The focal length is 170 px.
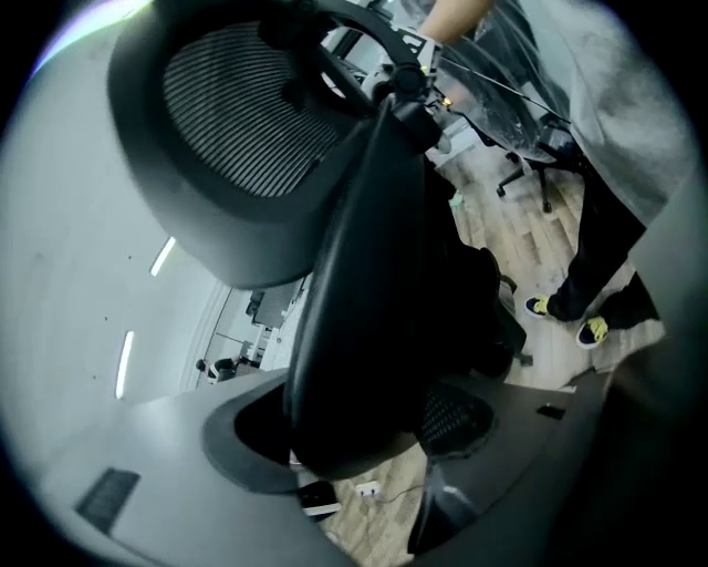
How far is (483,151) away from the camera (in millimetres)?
1184

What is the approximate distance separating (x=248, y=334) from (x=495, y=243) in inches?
194.13

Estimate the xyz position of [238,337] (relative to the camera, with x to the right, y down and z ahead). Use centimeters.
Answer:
(-293.5, 133.9, 367.6)

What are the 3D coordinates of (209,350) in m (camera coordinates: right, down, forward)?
(-3.552, 1.625, 3.217)

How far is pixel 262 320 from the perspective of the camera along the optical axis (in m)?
1.32

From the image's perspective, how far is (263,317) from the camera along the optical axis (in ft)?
4.38

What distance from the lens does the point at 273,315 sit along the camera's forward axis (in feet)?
4.52

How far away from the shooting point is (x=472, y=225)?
1097 millimetres

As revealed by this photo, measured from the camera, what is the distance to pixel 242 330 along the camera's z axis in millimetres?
3758

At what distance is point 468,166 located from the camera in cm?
131.0

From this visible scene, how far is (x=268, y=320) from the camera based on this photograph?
1.34m

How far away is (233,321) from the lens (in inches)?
145.02

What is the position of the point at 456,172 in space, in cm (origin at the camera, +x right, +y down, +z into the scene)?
(111.9, -122.6, 144.0)
